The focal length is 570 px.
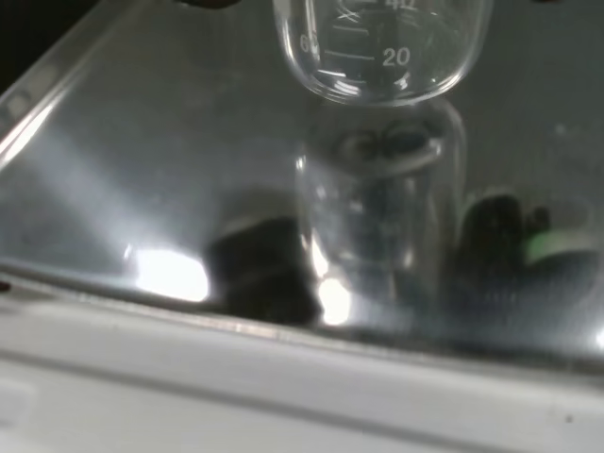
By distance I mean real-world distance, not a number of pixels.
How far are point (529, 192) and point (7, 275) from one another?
0.118 m

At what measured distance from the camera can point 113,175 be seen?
5.83 inches

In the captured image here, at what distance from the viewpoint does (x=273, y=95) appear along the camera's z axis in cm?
16.7

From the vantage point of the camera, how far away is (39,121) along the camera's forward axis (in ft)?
0.546

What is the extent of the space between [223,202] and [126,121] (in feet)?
0.146

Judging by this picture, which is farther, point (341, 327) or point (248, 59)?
point (248, 59)

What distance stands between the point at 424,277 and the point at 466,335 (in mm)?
15

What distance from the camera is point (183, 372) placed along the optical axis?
0.117m

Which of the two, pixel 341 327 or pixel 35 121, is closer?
pixel 341 327

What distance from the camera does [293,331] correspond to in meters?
0.116

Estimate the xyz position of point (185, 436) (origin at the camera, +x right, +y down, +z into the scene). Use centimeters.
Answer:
(-2.2, 3.9, 10.8)

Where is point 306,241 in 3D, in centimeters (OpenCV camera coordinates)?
(0.0, 0.3, 13.0)

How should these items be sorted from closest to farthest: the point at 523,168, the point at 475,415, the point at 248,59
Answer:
the point at 475,415 < the point at 523,168 < the point at 248,59

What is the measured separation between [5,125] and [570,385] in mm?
153

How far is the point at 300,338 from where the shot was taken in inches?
4.58

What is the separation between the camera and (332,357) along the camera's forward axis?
0.118 meters

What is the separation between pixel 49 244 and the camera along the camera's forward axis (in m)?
0.134

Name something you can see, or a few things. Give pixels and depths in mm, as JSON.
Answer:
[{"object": "pan", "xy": [142, 189], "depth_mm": 144}]
